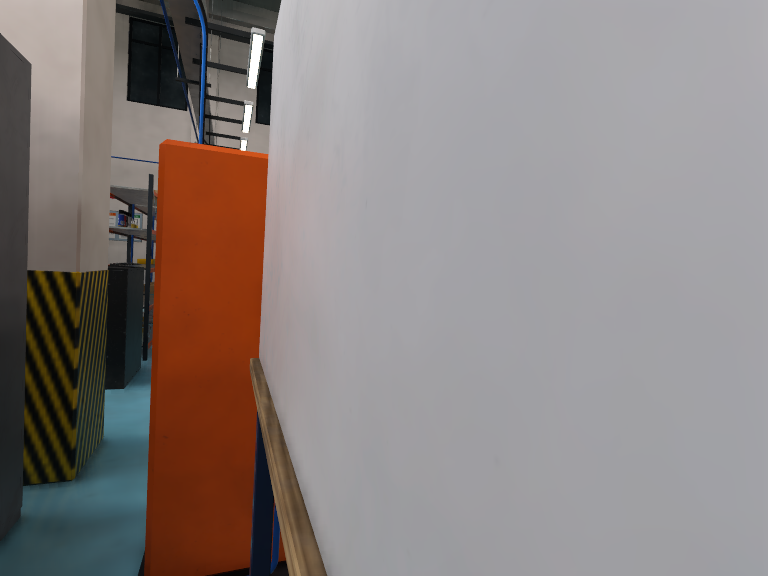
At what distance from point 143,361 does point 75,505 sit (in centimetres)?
269.9

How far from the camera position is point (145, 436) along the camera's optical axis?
2485mm

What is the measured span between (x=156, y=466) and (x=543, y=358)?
4.966ft

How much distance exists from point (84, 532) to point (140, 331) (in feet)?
8.46

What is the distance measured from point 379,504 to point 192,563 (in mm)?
1526

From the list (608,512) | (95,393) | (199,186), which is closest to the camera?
(608,512)

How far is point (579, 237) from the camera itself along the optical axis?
0.10 m

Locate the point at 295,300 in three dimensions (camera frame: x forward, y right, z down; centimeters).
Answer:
(50.3, -10.8, 1.5)

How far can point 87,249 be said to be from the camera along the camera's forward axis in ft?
6.59

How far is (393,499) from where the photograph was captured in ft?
0.65

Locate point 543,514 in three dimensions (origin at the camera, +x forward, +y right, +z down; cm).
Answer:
(10.6, 4.1, 5.8)

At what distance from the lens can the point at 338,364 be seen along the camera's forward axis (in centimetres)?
30.2

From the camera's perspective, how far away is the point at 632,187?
0.283ft

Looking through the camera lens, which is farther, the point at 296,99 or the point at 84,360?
the point at 84,360

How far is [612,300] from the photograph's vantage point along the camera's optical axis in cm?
9.0

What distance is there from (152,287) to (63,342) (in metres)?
4.55

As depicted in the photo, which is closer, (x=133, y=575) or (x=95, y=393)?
(x=133, y=575)

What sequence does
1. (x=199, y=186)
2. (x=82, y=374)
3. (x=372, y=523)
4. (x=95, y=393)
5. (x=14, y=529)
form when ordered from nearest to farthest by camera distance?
(x=372, y=523) → (x=199, y=186) → (x=14, y=529) → (x=82, y=374) → (x=95, y=393)

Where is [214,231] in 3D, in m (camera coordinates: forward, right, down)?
(1.316, -0.539, -0.180)

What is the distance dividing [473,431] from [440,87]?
13.4 centimetres

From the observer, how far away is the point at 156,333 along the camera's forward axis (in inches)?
50.52

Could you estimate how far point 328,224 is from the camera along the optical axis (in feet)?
1.15

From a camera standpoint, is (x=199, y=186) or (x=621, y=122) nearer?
(x=621, y=122)
